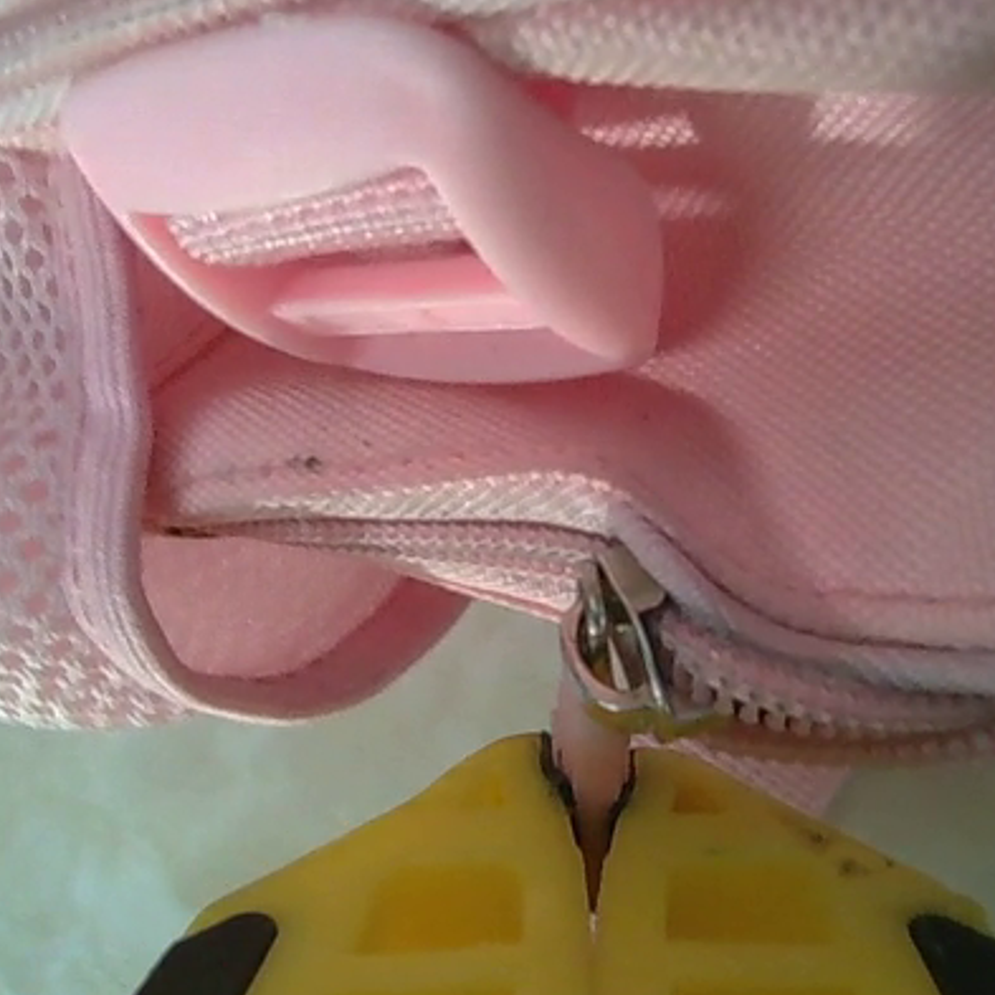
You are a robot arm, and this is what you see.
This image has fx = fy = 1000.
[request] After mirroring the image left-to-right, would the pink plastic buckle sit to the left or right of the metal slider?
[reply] right
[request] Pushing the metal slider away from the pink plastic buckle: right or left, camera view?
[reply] right
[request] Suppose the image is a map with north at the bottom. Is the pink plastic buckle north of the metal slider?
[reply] no
